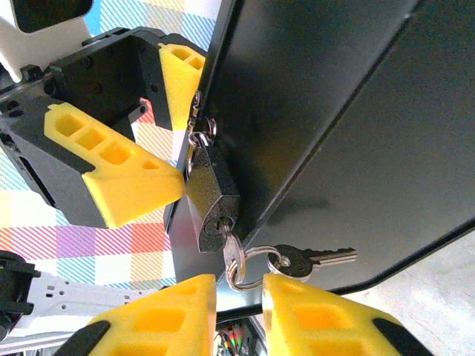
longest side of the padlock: 4.2 cm
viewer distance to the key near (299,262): 10.9 cm
